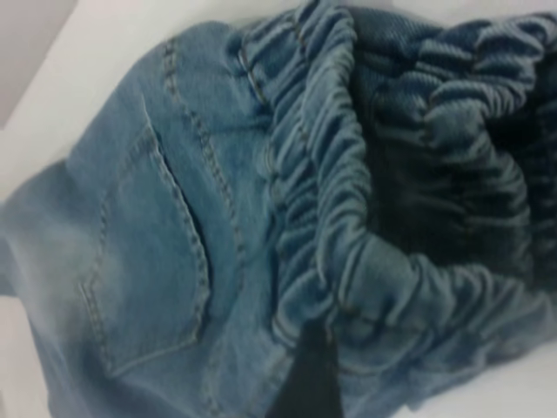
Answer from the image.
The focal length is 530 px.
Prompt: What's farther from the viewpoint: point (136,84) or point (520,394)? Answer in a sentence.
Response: I'd go with point (136,84).

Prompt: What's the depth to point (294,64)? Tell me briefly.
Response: Maybe 18.5 cm.

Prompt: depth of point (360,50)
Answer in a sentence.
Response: It's about 17.8 cm away.

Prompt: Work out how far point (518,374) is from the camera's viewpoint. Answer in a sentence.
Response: It's roughly 16.7 cm from the lens.

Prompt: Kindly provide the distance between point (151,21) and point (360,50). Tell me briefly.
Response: Around 18.8 cm.

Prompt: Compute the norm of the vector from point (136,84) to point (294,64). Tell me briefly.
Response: Just about 12.3 cm.

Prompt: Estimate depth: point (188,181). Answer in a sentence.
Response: I'd say 26.8 cm.

